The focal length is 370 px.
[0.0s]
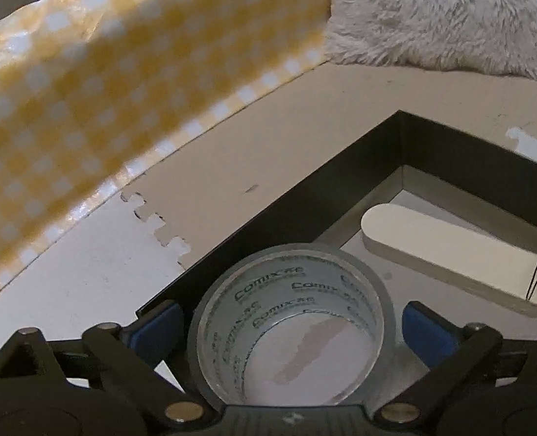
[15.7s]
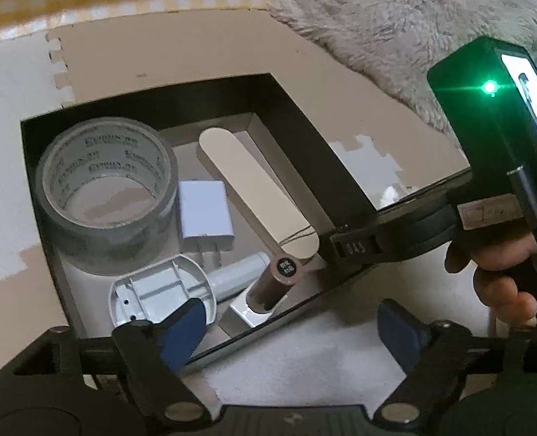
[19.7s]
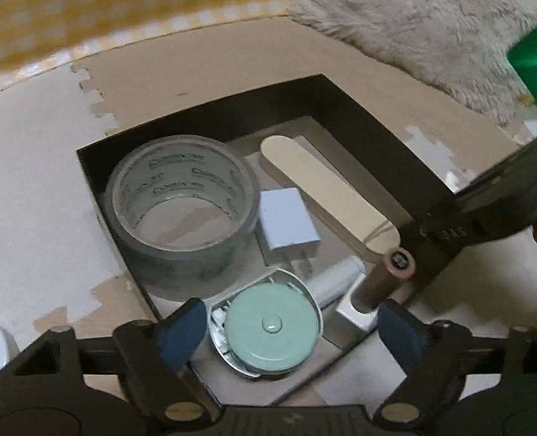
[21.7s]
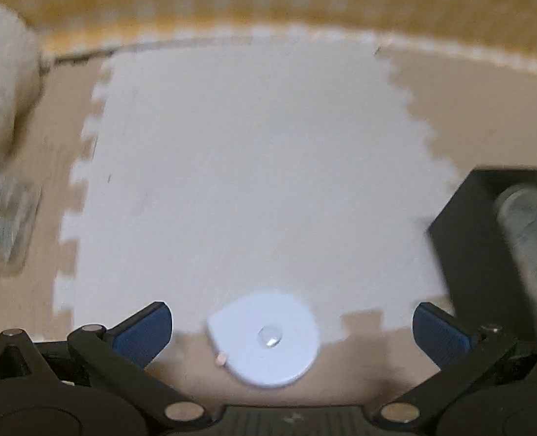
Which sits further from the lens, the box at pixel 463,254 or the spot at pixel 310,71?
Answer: the spot at pixel 310,71
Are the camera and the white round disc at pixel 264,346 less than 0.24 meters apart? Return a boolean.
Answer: true
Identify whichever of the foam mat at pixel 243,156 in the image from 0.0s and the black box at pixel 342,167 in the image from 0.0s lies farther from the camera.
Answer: the foam mat
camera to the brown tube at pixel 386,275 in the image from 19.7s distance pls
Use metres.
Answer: approximately 0.160 meters
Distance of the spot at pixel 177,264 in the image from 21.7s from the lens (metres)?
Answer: approximately 0.211 meters
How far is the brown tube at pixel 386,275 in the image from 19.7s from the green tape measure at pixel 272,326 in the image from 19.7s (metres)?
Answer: approximately 0.063 meters
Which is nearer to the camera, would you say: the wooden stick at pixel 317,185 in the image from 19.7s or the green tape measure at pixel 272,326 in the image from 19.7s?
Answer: the green tape measure
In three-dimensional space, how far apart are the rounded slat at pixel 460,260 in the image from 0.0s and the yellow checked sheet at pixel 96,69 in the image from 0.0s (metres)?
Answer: approximately 0.323 meters
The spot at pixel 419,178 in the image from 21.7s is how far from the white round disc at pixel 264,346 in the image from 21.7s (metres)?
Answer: approximately 0.175 meters
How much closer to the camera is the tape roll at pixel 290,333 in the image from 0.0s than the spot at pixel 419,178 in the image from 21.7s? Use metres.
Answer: 0.059 meters
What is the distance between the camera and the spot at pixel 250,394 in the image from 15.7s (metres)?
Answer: approximately 0.213 meters
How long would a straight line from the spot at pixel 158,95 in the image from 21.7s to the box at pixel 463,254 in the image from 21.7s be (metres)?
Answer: approximately 0.263 meters
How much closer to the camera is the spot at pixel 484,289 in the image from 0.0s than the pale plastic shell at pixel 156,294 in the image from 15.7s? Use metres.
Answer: 0.038 meters
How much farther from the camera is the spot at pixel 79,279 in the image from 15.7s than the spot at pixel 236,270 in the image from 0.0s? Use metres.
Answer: 0.039 meters
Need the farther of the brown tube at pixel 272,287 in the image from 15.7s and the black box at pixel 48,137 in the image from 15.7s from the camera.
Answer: the black box
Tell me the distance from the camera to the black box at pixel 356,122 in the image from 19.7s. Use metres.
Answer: approximately 0.269 meters
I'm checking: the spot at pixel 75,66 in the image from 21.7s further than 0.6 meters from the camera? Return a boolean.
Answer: false
